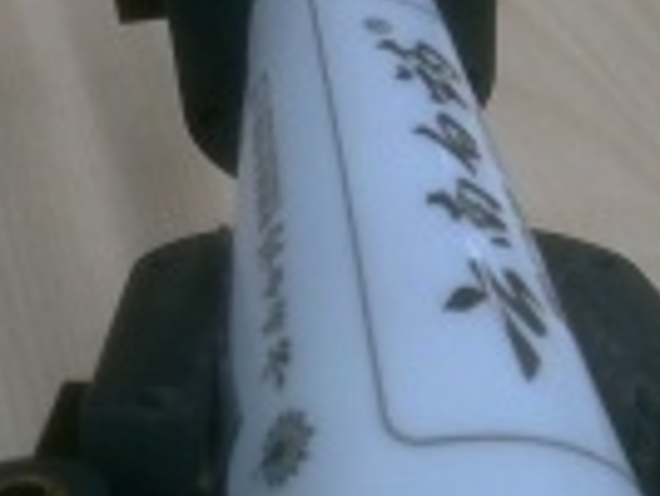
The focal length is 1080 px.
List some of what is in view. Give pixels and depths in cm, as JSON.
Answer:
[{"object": "tube", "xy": [419, 473], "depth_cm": 5.7}]

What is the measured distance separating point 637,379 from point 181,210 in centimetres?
12.9

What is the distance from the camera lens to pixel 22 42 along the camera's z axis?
0.219 metres

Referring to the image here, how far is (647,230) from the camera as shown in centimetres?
19.9

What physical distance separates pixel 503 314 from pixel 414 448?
12 mm

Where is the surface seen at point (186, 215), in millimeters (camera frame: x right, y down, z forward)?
(-26, -6, 194)

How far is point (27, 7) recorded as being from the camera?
0.742 ft

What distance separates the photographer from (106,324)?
0.178 m

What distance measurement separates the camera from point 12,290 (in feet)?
0.594

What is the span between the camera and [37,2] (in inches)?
8.94

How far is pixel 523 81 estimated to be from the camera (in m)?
0.222

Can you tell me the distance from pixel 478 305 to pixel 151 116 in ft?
0.501

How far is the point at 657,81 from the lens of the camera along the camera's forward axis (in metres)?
0.225

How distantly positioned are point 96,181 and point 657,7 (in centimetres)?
12.9

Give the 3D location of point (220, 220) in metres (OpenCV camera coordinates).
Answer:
(-0.020, -0.005, 0.194)
